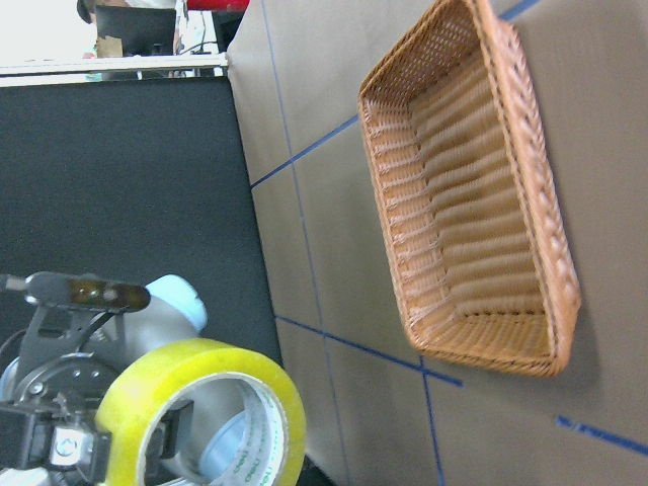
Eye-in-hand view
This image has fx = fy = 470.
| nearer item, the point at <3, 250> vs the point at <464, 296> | The point at <464, 296> |
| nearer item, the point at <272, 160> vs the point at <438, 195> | The point at <438, 195> |
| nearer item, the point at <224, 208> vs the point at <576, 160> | The point at <576, 160> |
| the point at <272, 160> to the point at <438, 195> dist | 693 mm |
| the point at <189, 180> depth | 1397 mm |
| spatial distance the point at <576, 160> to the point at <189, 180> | 1176 mm |
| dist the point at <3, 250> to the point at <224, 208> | 585 mm |
